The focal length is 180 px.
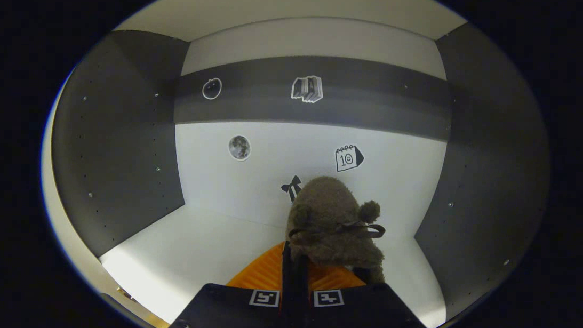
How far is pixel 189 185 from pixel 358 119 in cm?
34.7

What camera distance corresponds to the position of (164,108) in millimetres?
249

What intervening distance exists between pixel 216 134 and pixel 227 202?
143 millimetres

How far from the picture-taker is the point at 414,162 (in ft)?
0.68

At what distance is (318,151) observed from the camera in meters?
0.24

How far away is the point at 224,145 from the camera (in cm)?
27.1

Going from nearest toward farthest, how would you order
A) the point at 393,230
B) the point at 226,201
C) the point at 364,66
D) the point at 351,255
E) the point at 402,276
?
the point at 351,255 < the point at 402,276 < the point at 364,66 < the point at 393,230 < the point at 226,201

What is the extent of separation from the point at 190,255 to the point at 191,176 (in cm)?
18.4

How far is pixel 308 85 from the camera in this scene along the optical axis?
22.0 centimetres

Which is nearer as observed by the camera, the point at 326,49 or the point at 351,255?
the point at 351,255

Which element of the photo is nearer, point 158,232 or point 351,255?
point 351,255

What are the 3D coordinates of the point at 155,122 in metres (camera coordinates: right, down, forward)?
(-0.254, -0.091, 0.235)

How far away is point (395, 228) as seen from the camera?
0.764 ft

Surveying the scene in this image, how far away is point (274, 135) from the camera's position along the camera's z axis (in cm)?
24.8

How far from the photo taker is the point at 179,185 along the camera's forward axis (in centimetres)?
31.7

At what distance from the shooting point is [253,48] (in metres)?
0.22

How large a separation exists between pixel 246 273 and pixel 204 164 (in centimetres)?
25.6

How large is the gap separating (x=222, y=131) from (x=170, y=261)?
0.25 m

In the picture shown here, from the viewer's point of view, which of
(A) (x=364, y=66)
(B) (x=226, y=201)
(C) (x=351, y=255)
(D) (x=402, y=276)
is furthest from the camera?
(B) (x=226, y=201)

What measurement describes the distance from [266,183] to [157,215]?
24.3cm

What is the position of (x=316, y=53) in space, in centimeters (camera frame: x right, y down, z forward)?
(3.6, -19.1, 20.6)

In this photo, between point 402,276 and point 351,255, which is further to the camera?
point 402,276

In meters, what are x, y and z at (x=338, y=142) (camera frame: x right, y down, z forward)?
(0.066, -0.034, 0.229)
